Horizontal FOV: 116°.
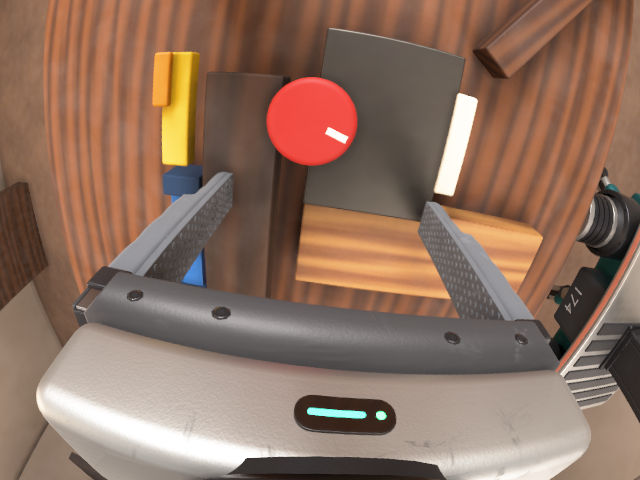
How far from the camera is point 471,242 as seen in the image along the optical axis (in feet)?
0.51

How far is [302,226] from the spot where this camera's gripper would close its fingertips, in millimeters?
48

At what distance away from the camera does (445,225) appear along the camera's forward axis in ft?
0.56

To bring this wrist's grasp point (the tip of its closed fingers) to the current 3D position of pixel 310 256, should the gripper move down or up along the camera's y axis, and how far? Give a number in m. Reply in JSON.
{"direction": "down", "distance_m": 0.038}

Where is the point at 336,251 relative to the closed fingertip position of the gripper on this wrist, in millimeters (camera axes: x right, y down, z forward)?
(8, 34, 50)

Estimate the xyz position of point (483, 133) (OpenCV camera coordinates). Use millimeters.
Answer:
(138, -90, 231)

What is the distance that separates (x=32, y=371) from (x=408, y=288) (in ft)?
7.94

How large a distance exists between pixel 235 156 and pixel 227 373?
16.2cm

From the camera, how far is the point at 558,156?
232 mm

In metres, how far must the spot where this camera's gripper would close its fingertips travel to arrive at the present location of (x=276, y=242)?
0.10

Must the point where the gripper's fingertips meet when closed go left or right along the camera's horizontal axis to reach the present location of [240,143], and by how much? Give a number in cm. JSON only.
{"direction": "left", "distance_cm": 5.6}

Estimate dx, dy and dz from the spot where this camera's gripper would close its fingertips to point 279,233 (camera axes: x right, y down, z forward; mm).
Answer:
(-43, 19, 79)

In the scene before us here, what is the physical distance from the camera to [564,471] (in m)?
1.35

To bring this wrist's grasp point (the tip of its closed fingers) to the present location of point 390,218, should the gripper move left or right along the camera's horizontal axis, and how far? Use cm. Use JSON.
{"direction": "right", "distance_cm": 4.9}

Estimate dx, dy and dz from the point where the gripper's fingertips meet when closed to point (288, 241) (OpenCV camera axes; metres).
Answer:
(-0.035, 0.026, 0.083)

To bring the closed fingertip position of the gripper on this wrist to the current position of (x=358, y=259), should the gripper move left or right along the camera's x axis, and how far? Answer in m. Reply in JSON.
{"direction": "right", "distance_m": 0.026}

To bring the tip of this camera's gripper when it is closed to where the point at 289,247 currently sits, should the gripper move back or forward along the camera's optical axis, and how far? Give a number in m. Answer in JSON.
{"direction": "forward", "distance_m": 0.086}

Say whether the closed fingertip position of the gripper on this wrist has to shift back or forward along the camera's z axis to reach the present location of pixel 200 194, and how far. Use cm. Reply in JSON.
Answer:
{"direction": "back", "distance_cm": 4.8}

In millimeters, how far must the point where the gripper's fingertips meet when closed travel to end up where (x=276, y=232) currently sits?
93

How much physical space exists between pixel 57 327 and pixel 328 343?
245.1 centimetres
